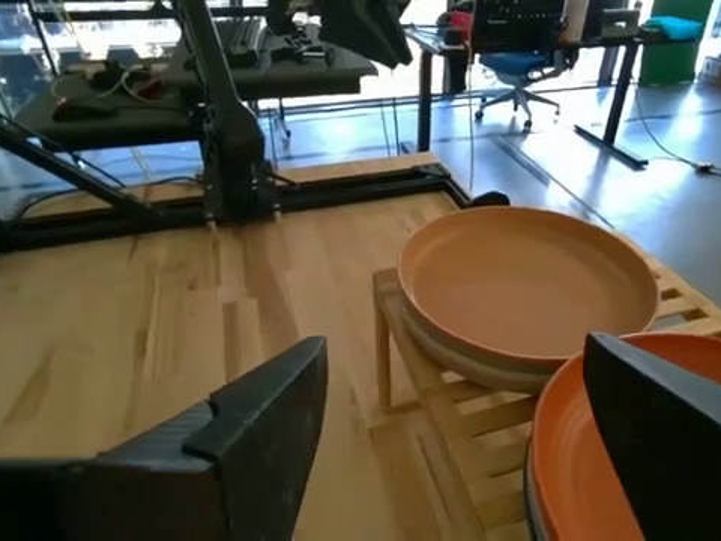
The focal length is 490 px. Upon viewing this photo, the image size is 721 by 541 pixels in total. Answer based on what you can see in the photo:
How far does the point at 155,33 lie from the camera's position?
3013 mm

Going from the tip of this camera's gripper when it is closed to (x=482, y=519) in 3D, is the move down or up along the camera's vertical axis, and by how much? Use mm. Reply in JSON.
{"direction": "down", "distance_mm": 108}

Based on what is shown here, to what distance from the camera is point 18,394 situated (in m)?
0.556

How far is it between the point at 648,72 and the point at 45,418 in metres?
4.968

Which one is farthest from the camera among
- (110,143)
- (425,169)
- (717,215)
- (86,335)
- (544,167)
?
(544,167)

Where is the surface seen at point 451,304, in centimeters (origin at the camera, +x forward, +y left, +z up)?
(34.6, -6.6, -2.4)

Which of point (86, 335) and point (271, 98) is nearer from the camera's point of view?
point (86, 335)

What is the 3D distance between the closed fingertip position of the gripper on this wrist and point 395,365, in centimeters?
46.2

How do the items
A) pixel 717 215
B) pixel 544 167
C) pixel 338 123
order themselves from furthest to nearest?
1. pixel 338 123
2. pixel 544 167
3. pixel 717 215

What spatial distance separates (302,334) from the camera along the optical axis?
61.2cm

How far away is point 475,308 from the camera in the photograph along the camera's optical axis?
0.343 metres

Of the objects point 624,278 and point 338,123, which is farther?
point 338,123

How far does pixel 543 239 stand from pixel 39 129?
1.053 meters

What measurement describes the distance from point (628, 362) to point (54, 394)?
2.005 feet

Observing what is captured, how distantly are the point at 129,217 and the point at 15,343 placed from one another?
10.69 inches

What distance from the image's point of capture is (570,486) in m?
0.212

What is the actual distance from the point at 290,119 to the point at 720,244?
9.521 feet

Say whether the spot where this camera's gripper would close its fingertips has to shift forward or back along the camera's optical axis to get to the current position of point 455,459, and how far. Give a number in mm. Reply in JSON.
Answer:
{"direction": "forward", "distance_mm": 163}

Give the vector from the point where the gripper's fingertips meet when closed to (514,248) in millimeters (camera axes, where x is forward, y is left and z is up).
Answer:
(296, -109, 38)

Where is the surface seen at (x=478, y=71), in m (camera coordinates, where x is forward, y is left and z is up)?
(3.665, -0.912, 1.534)

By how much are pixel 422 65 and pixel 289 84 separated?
5.800 ft

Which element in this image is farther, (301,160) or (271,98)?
(301,160)

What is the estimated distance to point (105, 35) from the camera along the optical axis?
2.945 metres

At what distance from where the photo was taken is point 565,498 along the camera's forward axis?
207 millimetres

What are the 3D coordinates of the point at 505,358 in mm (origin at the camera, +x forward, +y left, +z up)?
(275, -84, -51)

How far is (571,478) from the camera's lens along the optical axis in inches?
8.45

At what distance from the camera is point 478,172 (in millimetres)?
2989
